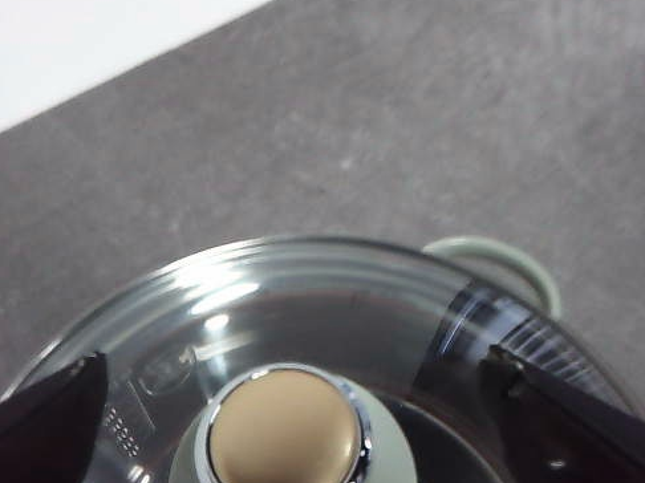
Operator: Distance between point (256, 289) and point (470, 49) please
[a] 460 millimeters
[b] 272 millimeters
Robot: a
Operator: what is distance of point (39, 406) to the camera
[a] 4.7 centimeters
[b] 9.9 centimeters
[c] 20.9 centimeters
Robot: b
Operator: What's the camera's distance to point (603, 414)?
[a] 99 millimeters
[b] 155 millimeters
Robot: a
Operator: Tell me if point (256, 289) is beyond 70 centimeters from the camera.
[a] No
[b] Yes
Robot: a
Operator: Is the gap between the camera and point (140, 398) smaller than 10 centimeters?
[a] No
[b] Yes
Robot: a
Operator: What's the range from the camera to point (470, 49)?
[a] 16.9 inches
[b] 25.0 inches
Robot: b
